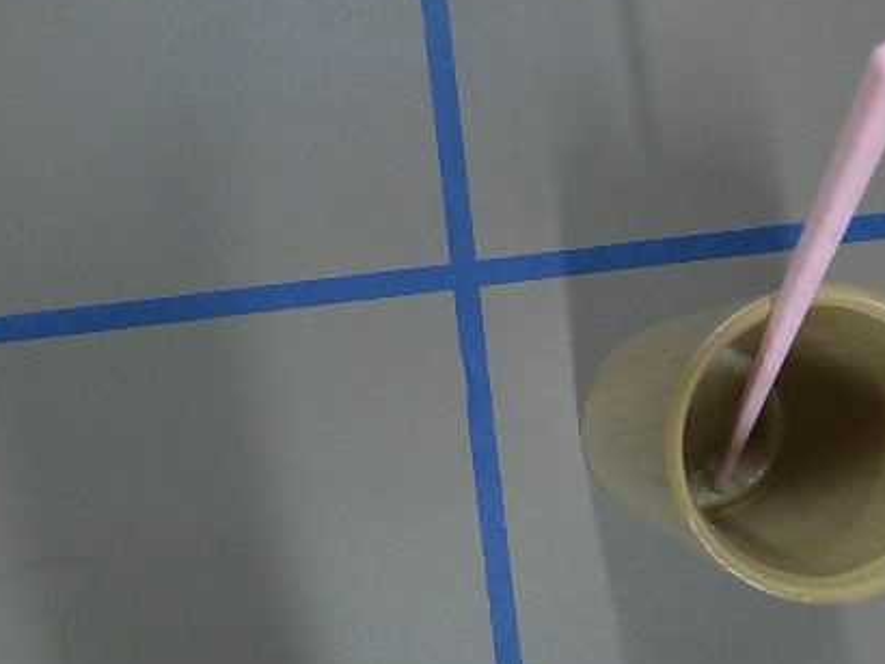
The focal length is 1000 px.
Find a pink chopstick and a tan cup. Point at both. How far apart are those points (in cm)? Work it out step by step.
Pink chopstick: at (808, 255), depth ≈ 22.7 cm
Tan cup: at (855, 514), depth ≈ 29.3 cm
Gap across the image ≈ 7.8 cm
Depth gap = 29.3 − 22.7 = 6.6 cm
Distance = √(gap across the image² + depth gap²) = √(7.8² + 6.6²) = 10.2 cm
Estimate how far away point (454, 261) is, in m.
0.38
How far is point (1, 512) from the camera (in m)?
0.38
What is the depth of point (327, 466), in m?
0.38
